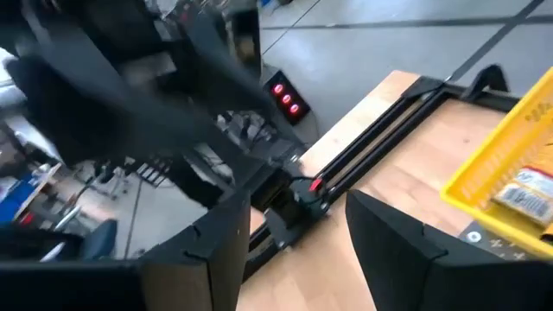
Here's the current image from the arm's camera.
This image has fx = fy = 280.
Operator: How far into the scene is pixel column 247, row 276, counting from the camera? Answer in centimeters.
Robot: ~55.2 centimeters
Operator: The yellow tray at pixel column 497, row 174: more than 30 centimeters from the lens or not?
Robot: No
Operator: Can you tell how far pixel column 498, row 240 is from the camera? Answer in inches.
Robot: ~8.7 inches
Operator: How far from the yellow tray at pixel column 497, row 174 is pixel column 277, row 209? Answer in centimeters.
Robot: ~36.4 centimeters
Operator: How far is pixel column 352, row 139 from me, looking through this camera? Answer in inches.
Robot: ~24.4 inches
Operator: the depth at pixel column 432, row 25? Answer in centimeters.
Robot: ~228.0 centimeters
